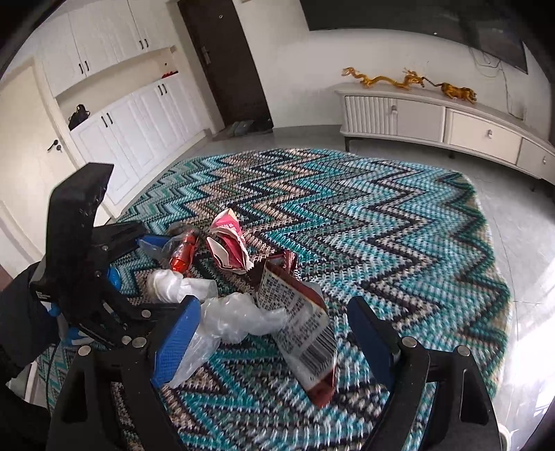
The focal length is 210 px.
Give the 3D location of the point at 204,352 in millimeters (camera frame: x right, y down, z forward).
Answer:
(-50, 80, 133)

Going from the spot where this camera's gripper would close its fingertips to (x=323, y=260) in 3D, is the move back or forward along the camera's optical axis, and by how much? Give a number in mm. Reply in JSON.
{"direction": "forward", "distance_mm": 44}

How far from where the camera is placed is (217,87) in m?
1.97

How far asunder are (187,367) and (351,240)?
168mm

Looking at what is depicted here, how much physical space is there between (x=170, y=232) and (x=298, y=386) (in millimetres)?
236

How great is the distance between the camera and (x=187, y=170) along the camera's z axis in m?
0.39

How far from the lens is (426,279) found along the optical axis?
13.2 cm

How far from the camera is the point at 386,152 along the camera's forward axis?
1.08 m

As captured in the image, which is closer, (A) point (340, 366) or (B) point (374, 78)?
(A) point (340, 366)

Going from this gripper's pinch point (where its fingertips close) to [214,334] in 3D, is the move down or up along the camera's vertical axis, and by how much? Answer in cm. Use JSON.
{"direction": "down", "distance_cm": 2.6}

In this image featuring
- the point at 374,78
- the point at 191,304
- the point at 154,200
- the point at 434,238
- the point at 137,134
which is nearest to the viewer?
the point at 191,304

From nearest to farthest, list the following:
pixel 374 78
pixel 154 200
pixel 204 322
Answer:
1. pixel 204 322
2. pixel 154 200
3. pixel 374 78

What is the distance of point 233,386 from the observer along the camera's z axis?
122 mm

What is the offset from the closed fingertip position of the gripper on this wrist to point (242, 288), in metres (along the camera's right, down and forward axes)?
(-0.028, 0.003, 0.048)

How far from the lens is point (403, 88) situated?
818mm

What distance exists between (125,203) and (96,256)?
196.5 centimetres

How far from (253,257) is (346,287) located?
3.44 inches

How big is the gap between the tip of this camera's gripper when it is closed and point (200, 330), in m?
0.06

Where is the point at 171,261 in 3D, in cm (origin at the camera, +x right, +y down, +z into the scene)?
(-9.7, 1.9, 18.6)

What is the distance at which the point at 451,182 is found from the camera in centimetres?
18.1

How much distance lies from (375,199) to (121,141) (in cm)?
209.3

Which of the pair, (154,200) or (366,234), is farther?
(154,200)

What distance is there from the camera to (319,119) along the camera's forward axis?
1362 mm

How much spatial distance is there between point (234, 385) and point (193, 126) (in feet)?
8.64

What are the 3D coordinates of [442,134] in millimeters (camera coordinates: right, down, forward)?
(944, -602, 797)

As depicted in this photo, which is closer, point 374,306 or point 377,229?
point 374,306

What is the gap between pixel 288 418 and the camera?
9.9 centimetres
